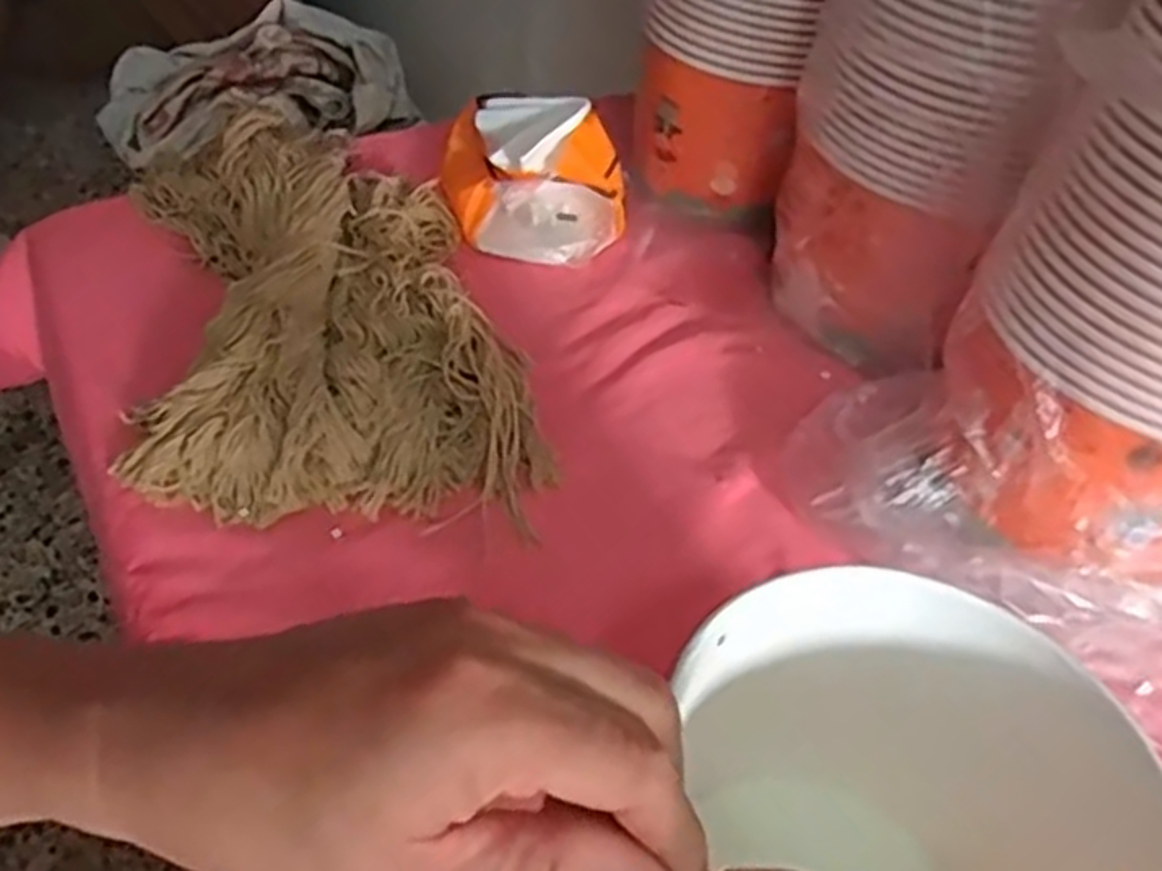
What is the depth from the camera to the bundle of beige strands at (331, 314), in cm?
67.4
